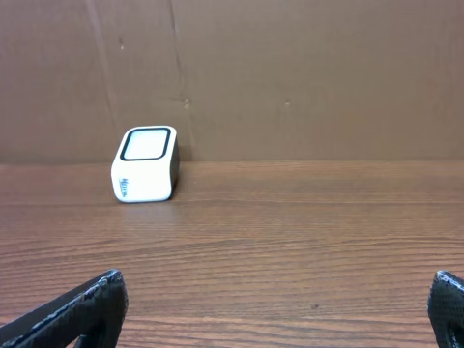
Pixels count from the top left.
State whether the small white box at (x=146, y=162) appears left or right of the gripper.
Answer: left
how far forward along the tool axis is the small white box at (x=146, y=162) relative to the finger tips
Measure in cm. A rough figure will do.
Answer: roughly 38 centimeters
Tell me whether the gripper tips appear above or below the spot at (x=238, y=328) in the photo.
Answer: above
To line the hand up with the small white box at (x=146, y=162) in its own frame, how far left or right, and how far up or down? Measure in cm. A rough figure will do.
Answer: left: 20 centimeters / down: 12 centimeters
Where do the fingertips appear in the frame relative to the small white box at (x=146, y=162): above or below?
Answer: below
